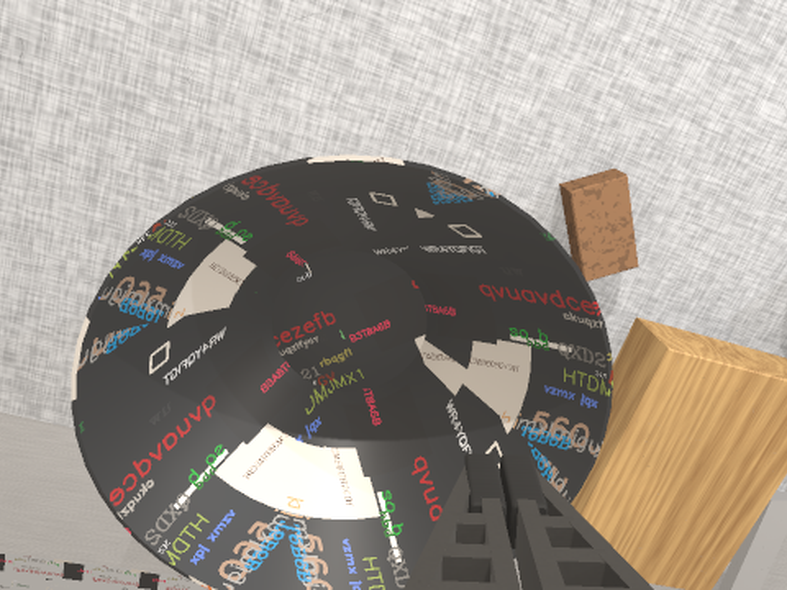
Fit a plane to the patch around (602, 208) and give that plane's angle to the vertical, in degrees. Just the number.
90
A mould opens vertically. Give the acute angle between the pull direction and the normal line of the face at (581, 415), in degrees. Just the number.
62
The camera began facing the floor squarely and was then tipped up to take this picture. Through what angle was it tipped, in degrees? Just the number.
23
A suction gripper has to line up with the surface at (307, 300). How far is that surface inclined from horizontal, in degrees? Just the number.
0
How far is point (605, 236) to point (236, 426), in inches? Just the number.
8.3
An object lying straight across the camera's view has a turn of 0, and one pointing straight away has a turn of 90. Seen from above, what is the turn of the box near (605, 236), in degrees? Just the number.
75
